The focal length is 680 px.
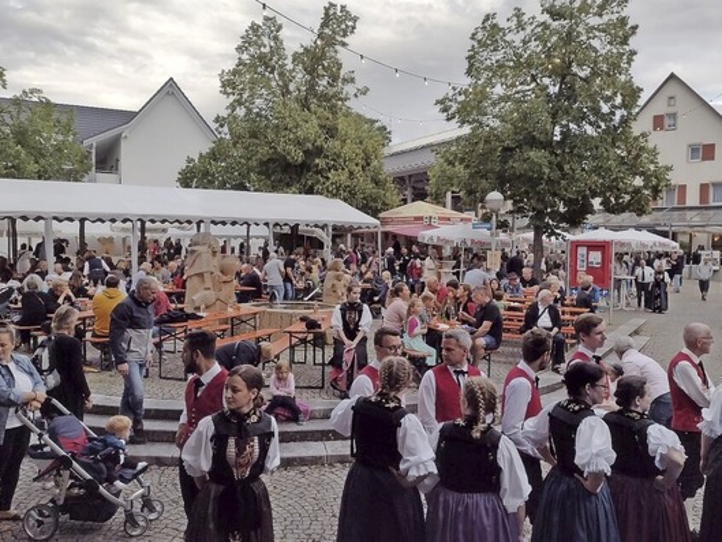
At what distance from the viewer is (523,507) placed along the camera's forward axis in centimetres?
386

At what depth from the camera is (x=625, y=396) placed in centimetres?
386

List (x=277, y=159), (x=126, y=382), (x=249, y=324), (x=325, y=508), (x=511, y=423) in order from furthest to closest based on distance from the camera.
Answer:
(x=277, y=159) > (x=249, y=324) > (x=126, y=382) > (x=325, y=508) > (x=511, y=423)

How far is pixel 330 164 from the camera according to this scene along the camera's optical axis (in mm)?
29377

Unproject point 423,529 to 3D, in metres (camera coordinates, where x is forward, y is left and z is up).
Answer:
(4.02, -0.37, -1.52)

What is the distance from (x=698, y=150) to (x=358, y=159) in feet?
77.3

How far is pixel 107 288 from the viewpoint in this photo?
9907 mm

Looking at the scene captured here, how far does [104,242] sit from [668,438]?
35112mm

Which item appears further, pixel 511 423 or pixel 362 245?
pixel 362 245

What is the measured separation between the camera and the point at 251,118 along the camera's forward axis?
1155 inches

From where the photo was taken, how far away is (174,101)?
40931mm

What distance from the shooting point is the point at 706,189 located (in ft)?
134

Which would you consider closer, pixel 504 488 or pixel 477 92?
pixel 504 488

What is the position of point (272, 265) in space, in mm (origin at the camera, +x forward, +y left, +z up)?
(16705, 2160, 134)

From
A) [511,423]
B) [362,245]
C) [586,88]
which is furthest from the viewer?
[362,245]

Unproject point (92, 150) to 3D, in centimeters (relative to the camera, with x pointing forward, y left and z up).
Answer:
(3662, 1428, 638)

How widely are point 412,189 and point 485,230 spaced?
88.6 feet

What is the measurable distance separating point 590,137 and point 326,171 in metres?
12.7

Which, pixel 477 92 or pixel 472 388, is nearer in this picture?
pixel 472 388

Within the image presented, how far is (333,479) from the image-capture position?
693 cm

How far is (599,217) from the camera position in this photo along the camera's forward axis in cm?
4325

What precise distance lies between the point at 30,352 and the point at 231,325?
3.31m

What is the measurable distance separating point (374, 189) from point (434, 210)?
23.4 feet
